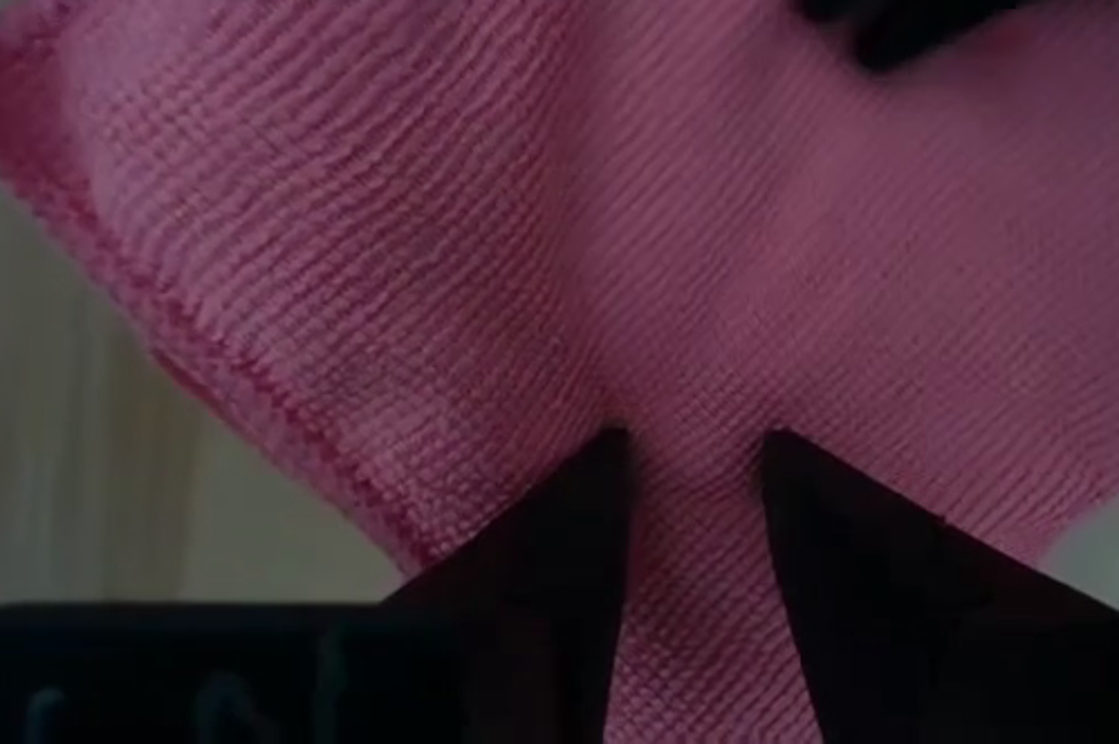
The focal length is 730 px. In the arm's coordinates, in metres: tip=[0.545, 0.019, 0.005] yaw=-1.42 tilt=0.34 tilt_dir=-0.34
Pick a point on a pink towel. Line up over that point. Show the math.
Pink towel: pixel (696, 577)
Where the gripper would land: (711, 473)
Error right in the image: about -0.002 m
Error up in the image: about -0.015 m
Image right, in the arm's axes = (cos(yaw), sin(yaw)) = (cos(-1.42), sin(-1.42)) = (0.150, -0.989)
Image up, in the arm's axes = (-sin(yaw), cos(yaw)) = (0.989, 0.150)
Move = error right * image right + error up * image up = -0.002 * (0.150, -0.989) + (-0.015) * (0.989, 0.150) = (-0.015, 0.000) m
Goal = tip + move = (0.545, 0.019) + (-0.015, 0.000) = (0.530, 0.019) m
Length of the move = sqrt((-0.015)^2 + 0.000^2) = 0.015 m
Lined up before moving (within 0.02 m)? 0.015 < 0.02, so yes
